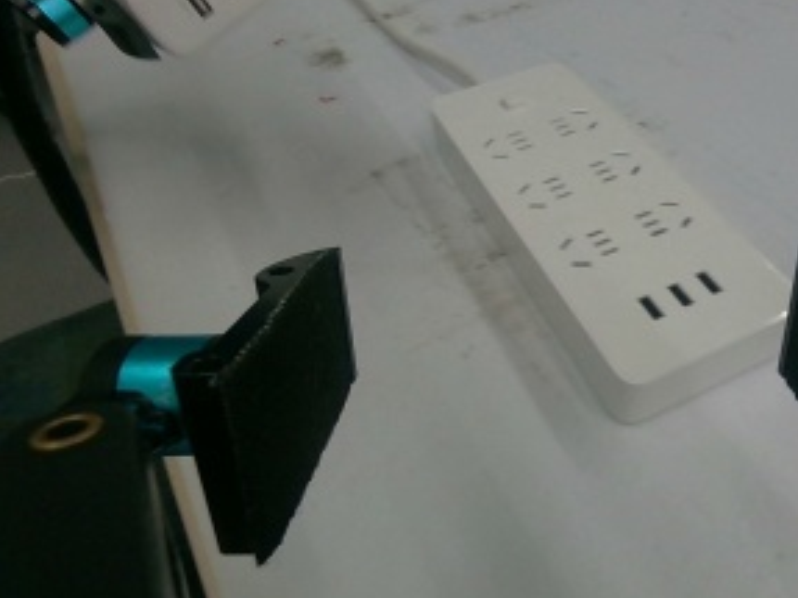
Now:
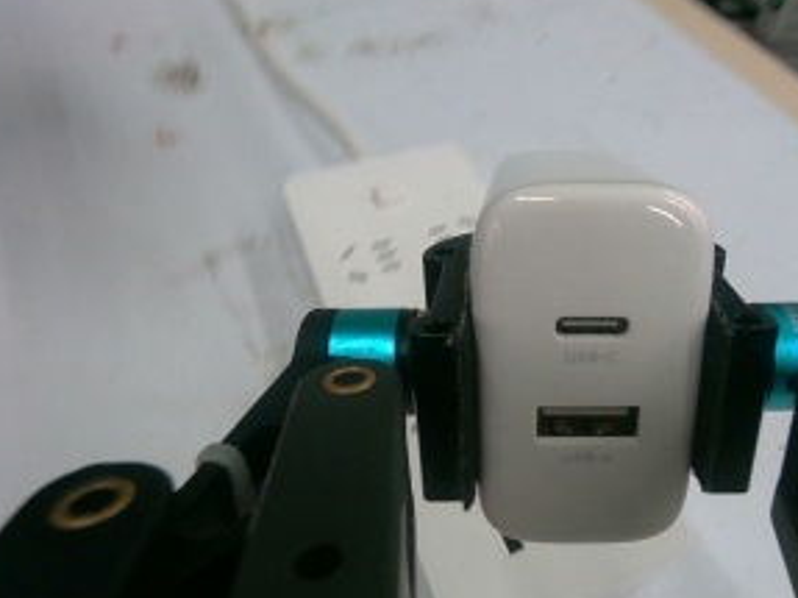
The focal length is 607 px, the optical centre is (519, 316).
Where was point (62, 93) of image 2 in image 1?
[244, 81]
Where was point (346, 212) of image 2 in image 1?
[481, 116]
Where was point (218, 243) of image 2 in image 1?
[380, 163]
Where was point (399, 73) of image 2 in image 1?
[500, 33]
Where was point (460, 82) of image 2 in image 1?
[552, 32]
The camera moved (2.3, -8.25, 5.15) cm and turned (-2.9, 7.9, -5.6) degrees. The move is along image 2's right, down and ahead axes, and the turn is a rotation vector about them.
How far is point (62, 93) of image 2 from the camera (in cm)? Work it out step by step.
Same point in image 1: (244, 81)
Lens distortion: small
With the camera's turn undone = (244, 81) rotated by (2.9, -7.9, 5.6) degrees = (157, -7)
Shift in y = -7 − 93 = -100 px
Pixels from centre = -7 − 316 = -323 px
Depth = (focal length × move down − pixels from centre × move ahead) ÷ shift = (607 × (-8.25) − (-323) × 5.15) ÷ (-100) = (-5007.75 − (-1663.45)) ÷ (-100) = -3344.3 ÷ (-100) = 33.4 cm
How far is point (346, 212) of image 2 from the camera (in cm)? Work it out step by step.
Same point in image 1: (481, 116)
Lens distortion: small
With the camera's turn undone = (481, 116) rotated by (2.9, -7.9, 5.6) degrees = (416, 71)
Shift in y = 71 − 212 = -141 px
Pixels from centre = 71 − 316 = -245 px
Depth = (focal length × move down − pixels from centre × move ahead) ÷ shift = (607 × (-8.25) − (-245) × 5.15) ÷ (-141) = (-5007.75 − (-1261.75)) ÷ (-141) = -3746 ÷ (-141) = 26.6 cm
